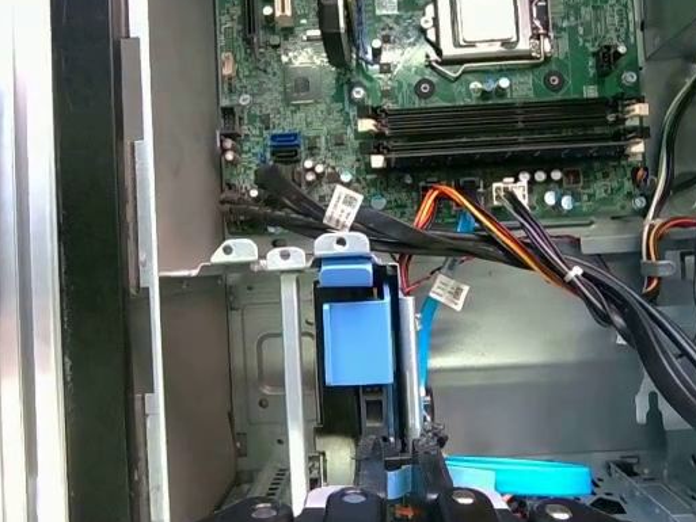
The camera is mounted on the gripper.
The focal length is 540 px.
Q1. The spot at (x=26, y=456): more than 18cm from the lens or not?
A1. yep

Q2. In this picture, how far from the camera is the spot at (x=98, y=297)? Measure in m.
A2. 0.157

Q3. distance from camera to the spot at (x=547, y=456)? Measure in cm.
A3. 32.0

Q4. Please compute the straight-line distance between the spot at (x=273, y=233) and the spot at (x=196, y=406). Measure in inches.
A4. 4.3

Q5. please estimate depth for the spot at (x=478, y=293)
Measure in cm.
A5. 32.3

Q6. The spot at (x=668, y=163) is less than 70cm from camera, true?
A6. yep

